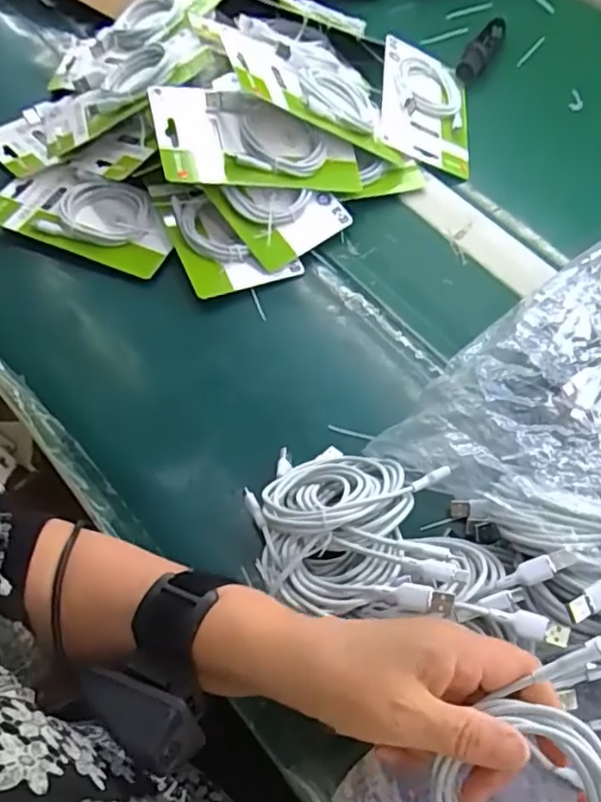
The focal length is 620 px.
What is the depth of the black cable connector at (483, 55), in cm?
72.2
